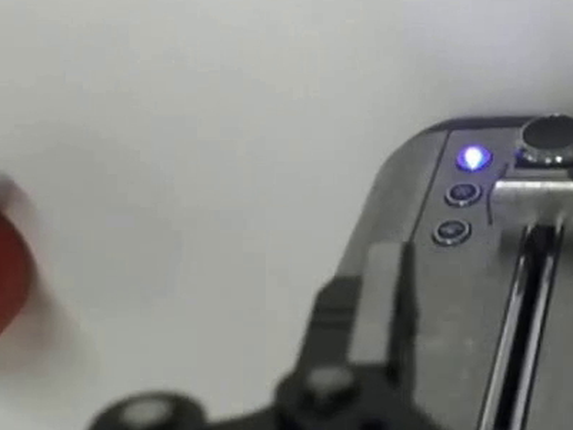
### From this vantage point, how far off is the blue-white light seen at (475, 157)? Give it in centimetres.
Approximately 35.0cm.

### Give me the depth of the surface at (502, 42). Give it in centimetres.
Approximately 36.1cm.

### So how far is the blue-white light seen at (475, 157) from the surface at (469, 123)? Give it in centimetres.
Approximately 3.4cm.

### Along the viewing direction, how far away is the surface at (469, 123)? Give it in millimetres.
Approximately 381mm.

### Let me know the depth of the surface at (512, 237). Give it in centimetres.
Approximately 31.3cm.

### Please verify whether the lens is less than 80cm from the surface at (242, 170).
Yes.

